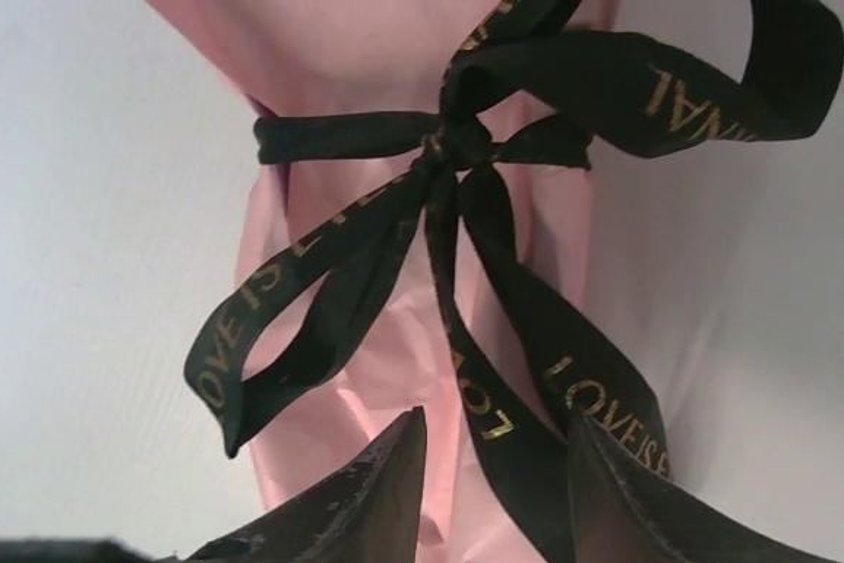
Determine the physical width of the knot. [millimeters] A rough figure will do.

14 millimetres

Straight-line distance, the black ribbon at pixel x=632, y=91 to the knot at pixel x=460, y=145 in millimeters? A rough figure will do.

36 millimetres

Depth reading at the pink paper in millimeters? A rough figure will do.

172 millimetres

